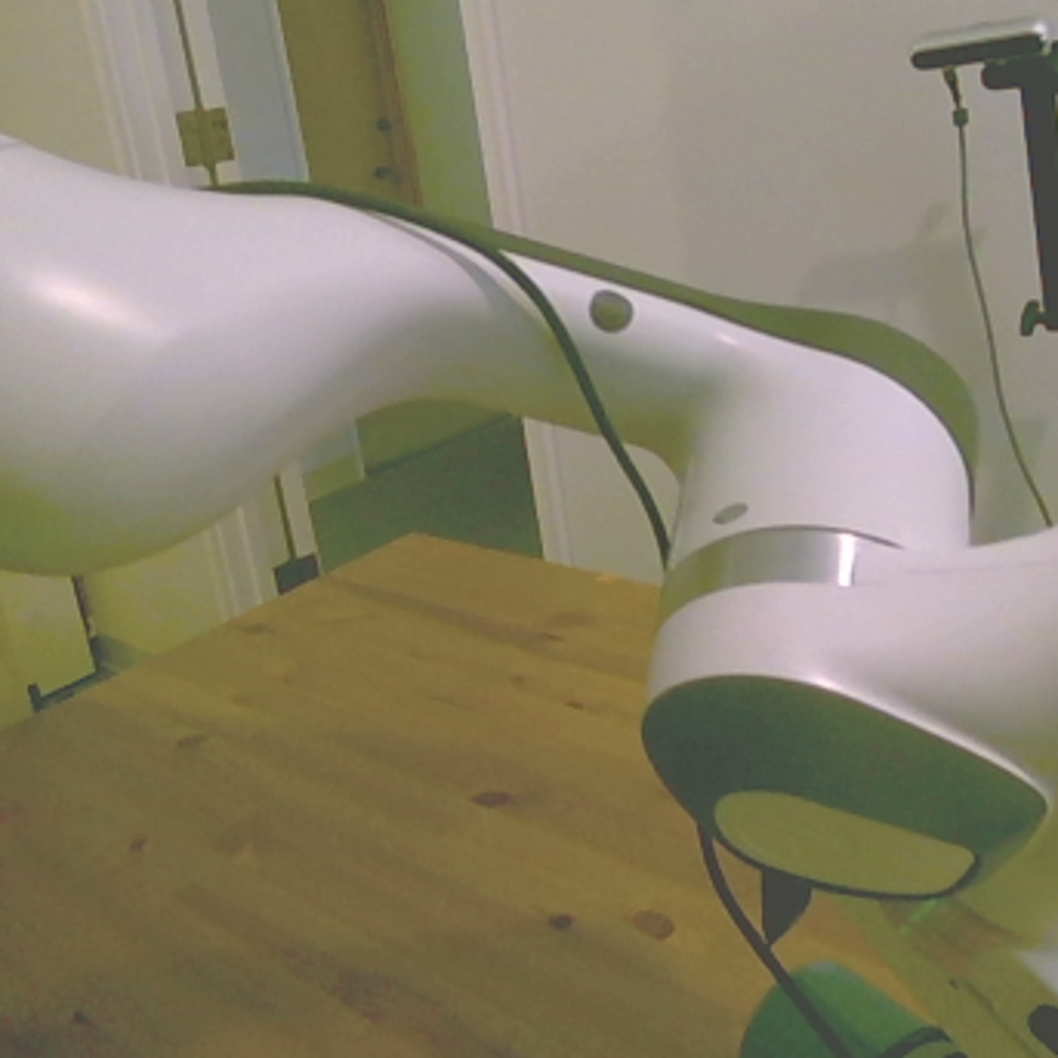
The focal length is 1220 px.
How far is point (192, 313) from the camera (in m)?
0.297
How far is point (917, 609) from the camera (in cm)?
31.5
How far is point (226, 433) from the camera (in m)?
0.309
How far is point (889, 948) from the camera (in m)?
0.469
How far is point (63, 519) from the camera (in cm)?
29.1
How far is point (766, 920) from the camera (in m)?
0.557
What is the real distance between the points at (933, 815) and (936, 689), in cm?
3.2
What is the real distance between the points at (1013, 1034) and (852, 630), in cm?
21.5
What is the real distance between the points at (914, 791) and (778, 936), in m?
0.286
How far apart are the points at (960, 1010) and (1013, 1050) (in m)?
0.022
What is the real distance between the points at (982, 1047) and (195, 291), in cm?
38.6
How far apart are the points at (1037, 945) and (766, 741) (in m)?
0.137
